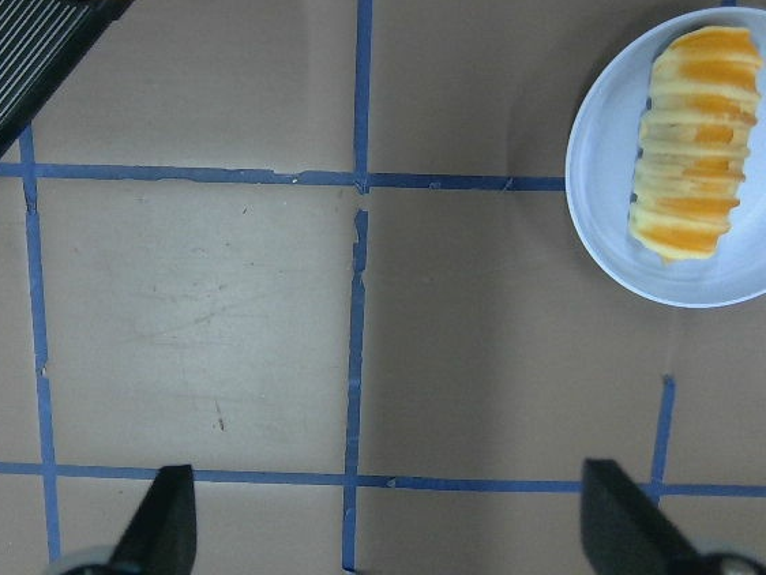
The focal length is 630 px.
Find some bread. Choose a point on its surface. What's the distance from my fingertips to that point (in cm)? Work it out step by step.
Where the fingertips would meet: at (382, 477), depth ≈ 16.0 cm
Bread: at (698, 121), depth ≈ 39.2 cm
Forward = object depth - fingertip depth = 39.2 - 16.0 = 23.2 cm
Right of the fingertips ≈ 21.5 cm
Down from the fingertips ≈ -13.8 cm
Distance = sqrt(forward^2 + right^2 + down^2) = sqrt(23.2^2 + 21.5^2 + (-13.8)^2) = 34.5 cm
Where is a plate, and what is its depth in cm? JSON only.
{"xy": [604, 139], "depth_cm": 43.5}
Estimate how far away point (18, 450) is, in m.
0.498
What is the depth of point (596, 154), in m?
0.437
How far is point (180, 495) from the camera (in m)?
0.133
